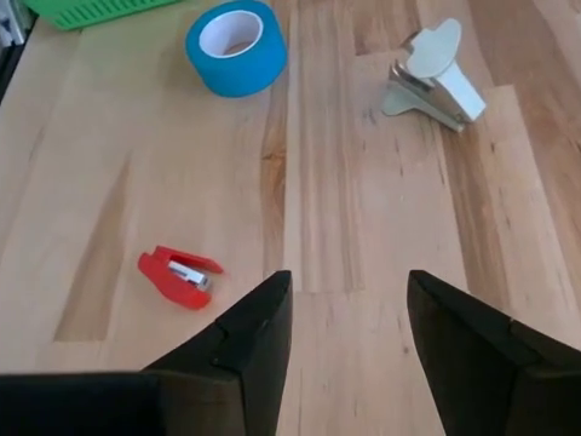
Are the camera and the spot at pixel (286, 355) less than 4 centimeters apart? Write 1 for yes and 0 for no. 0
Distance of the pale staple remover from the lens in centimeters? 19.0
If you stretched a string from the small red stapler at pixel (179, 275) straight to the spot at pixel (504, 275), how long would it be in centimeters? 15.3
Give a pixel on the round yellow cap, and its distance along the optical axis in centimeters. Not visible.
